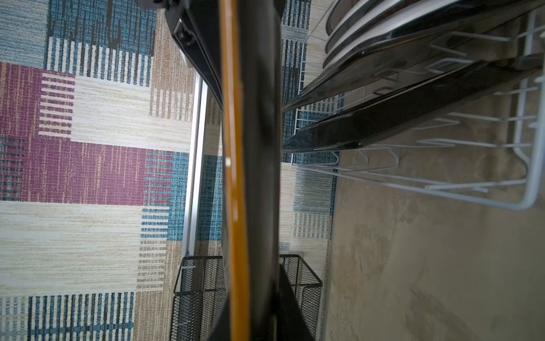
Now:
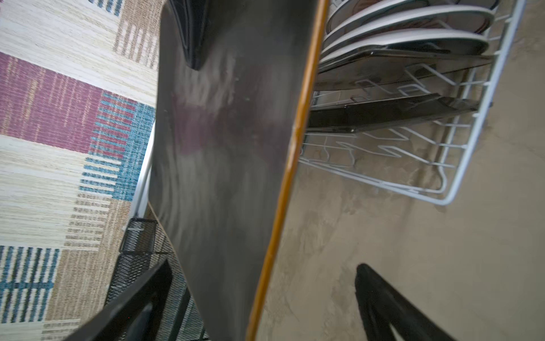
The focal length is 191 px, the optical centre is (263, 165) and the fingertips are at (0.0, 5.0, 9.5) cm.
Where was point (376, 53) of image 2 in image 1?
[369, 51]
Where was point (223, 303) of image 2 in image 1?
out of view
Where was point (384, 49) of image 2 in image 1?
[385, 39]
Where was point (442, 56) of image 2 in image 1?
[472, 19]
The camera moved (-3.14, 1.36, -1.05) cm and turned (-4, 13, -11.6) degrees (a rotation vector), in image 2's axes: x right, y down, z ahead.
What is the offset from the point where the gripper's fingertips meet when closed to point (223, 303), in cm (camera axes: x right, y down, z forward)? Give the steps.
In image 1: out of view, so can't triangulate
Depth: about 9.6 cm
Right of the camera: about -2.0 cm
Down from the camera: about 6.5 cm
Offset = (right, down, depth) - fingertips = (-2.0, 6.5, 9.6) - (0.0, 5.0, 9.5) = (-2.0, 1.5, 0.1) cm
Between the fingers? maybe
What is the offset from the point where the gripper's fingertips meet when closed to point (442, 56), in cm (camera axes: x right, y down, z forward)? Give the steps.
In image 1: (472, 19)
Lens distortion: small, but non-square pixels can throw off triangulation
Depth: about 18.1 cm
Right of the camera: about 17.1 cm
Down from the camera: about -9.7 cm
Offset = (right, down, depth) - fingertips = (17.1, -9.7, 18.1) - (0.0, 5.0, 9.5) = (17.1, -14.7, 8.6) cm
Between the fingers? no
